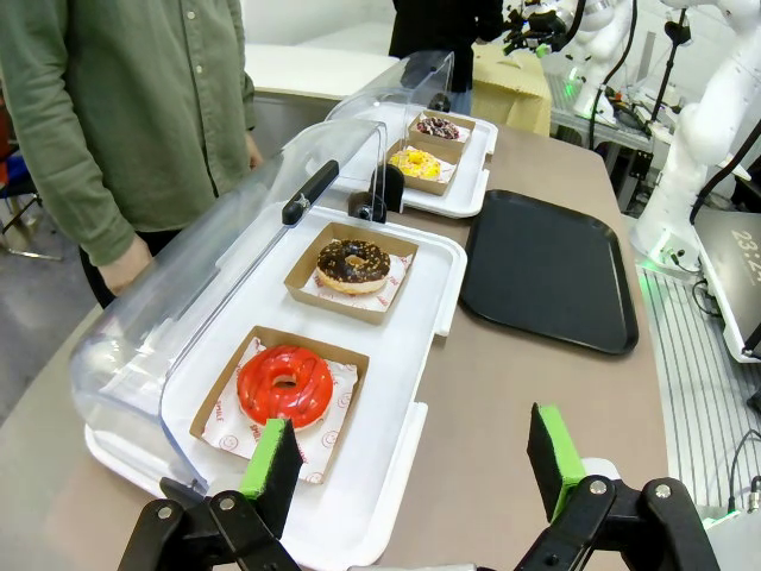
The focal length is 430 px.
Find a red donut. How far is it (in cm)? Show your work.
Location: (287, 381)
Opposite edges: (237, 380), (332, 392)
Span in pixels = √((332 − 237)² + (392 − 380)²) = 96 px
Physical span ≈ 9.6 cm
Distance from the camera = focal length × physical span ÷ span in pixels = 430 × 9.6 ÷ 96 = 43.0 cm
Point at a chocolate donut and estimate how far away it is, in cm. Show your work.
Location: (352, 267)
Opposite edges: (318, 267), (389, 267)
Span in pixels = 389 − 318 = 71 px
Physical span ≈ 9.4 cm
Distance from the camera = focal length × physical span ÷ span in pixels = 430 × 9.4 ÷ 71 = 56.9 cm
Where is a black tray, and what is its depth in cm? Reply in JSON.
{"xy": [545, 274], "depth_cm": 66.1}
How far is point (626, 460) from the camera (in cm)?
41.7
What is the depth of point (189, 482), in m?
0.35
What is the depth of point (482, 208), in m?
0.77
